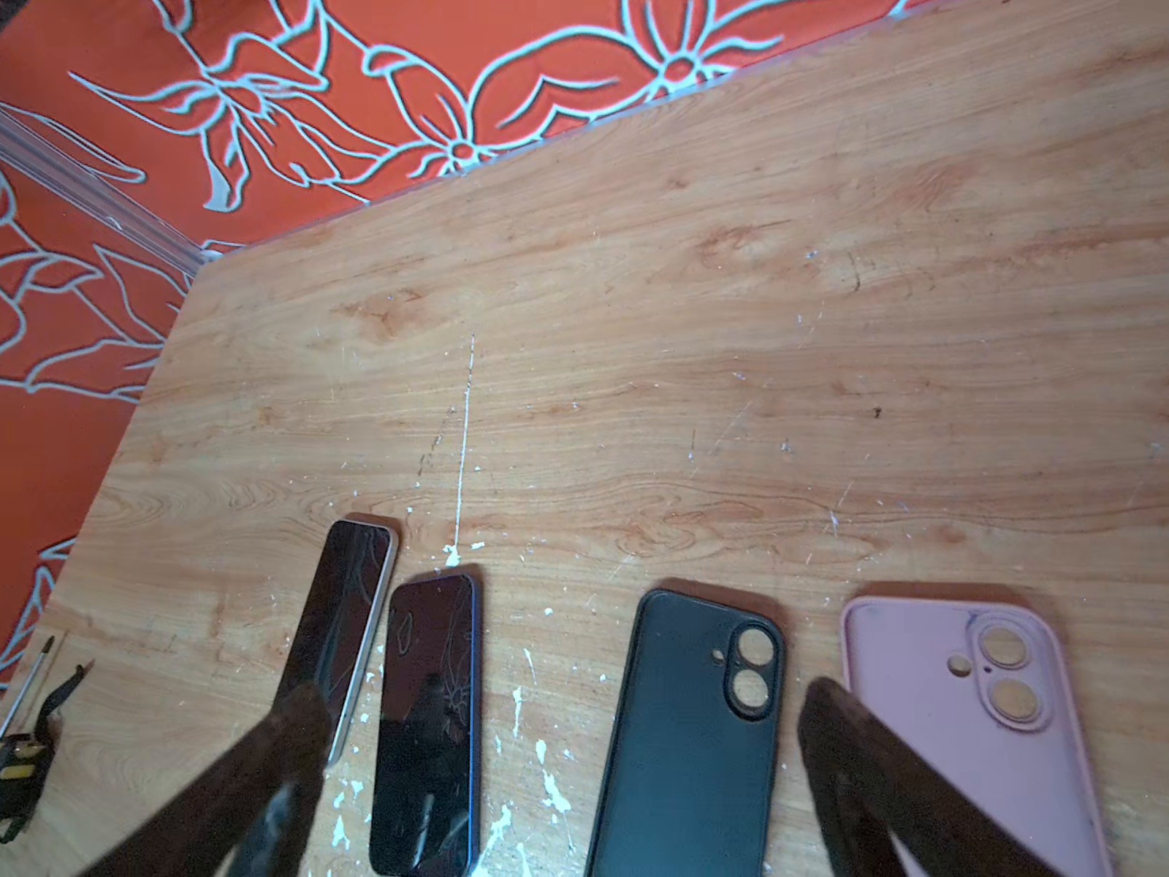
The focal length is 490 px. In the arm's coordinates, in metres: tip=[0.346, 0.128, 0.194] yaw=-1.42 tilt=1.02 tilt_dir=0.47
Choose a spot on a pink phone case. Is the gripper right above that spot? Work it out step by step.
Pink phone case: pixel (1018, 765)
Where the gripper would land: (728, 699)
Gap right in the image: about 0.104 m
Gap up in the image: about -0.021 m
Image right, in the arm's axes = (cos(yaw), sin(yaw)) = (cos(-1.42), sin(-1.42)) = (0.150, -0.989)
Image up, in the arm's axes = (-sin(yaw), cos(yaw)) = (0.989, 0.150)
Move = gap right * image right + gap up * image up = 0.104 * (0.150, -0.989) + (-0.021) * (0.989, 0.150) = (-0.005, -0.106) m
New position = tip + move = (0.346, 0.128) + (-0.005, -0.106) = (0.341, 0.022) m
Length of the move = sqrt((-0.005)^2 + (-0.106)^2) = 0.106 m
Lined up (within 0.02 m)? 0.106 >= 0.02, so no
